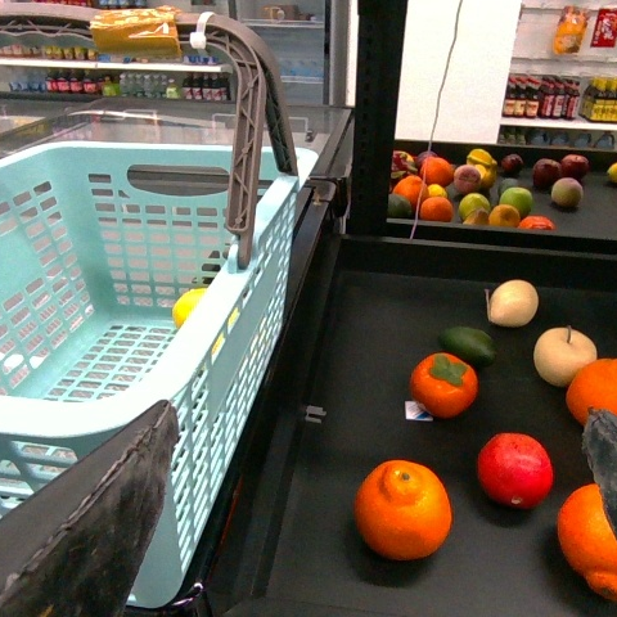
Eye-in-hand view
Q1. Is the width of the red fruit above 4.5 centimetres? (yes/no)
A1. yes

Q2. I want to know how far the teal basket is from the camera. Give it in cm. Reply in plain English.
A2. Relative to the camera, the teal basket sits at a depth of 47.1 centimetres.

